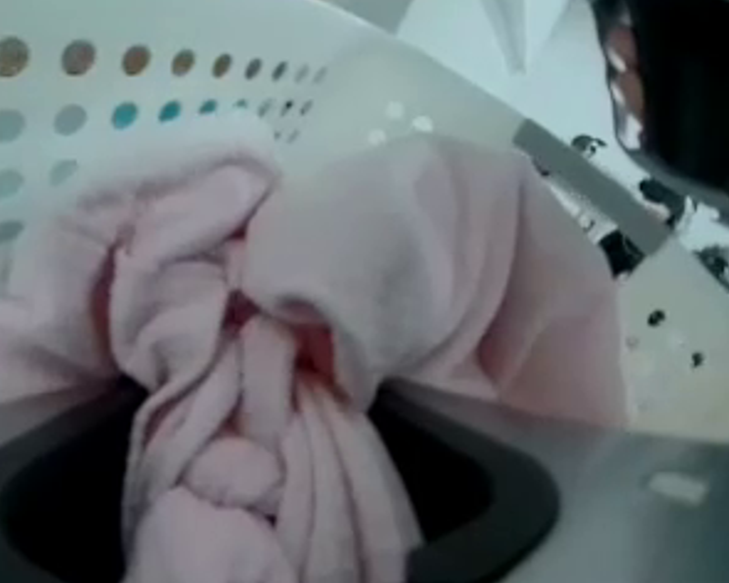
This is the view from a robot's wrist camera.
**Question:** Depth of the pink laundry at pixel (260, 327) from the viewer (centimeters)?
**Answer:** I'd say 10.6cm.

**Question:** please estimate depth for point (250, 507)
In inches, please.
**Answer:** Looks like 3.6in.

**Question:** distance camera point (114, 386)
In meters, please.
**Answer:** About 0.091m from the camera.

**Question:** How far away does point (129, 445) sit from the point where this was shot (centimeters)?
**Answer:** Maybe 9.1cm.

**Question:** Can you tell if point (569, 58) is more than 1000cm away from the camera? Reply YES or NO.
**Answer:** NO

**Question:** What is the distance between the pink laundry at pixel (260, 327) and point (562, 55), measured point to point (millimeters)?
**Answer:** 5787mm

